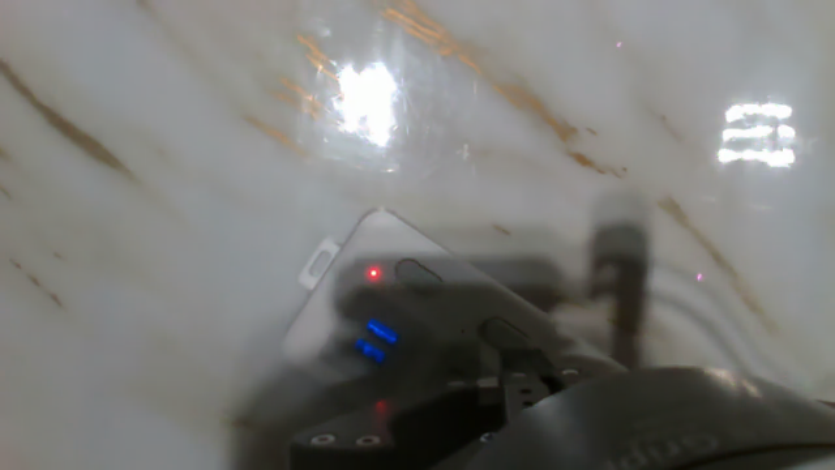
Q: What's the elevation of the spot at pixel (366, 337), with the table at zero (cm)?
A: 2.9 cm
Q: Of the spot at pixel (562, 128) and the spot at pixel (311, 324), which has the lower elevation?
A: the spot at pixel (562, 128)
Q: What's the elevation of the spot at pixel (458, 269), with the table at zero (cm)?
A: 2.8 cm
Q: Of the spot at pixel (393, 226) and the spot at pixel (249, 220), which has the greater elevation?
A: the spot at pixel (393, 226)
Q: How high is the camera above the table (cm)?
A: 25.7 cm
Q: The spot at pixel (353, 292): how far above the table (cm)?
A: 2.9 cm
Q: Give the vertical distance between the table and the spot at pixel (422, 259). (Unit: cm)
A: 2.9 cm
